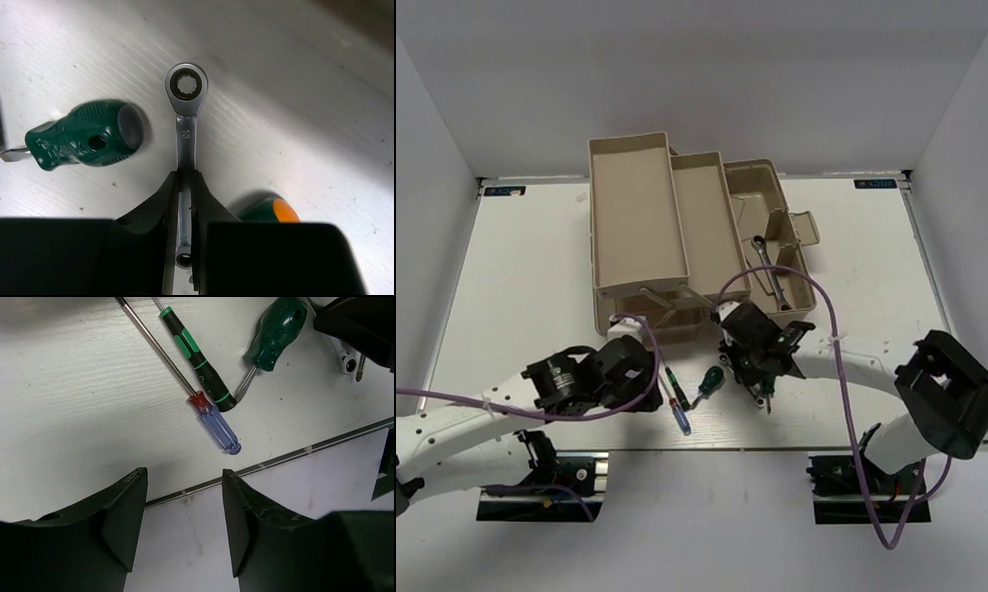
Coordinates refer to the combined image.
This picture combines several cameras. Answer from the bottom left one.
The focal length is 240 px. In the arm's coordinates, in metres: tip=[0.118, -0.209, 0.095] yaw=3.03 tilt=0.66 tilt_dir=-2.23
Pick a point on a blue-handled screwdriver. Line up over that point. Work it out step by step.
Blue-handled screwdriver: pixel (218, 429)
Going straight down, the gripper lands at: (153, 437)
Error right in the image: about 0.059 m
Error up in the image: about 0.006 m
Image right, in the arm's axes = (cos(yaw), sin(yaw)) = (cos(3.03), sin(3.03)) = (-0.994, 0.111)
Image up, in the arm's axes = (-sin(yaw), cos(yaw)) = (-0.111, -0.994)
Move = error right * image right + error up * image up = 0.059 * (-0.994, 0.111) + 0.006 * (-0.111, -0.994) = (-0.059, 0.001) m
Target = tip + move = (0.118, -0.209) + (-0.059, 0.001) = (0.059, -0.208) m
Length of the move = sqrt((-0.059)^2 + 0.001^2) = 0.059 m
Lined up to begin with (within 0.02 m)? 0.059 >= 0.02, so no
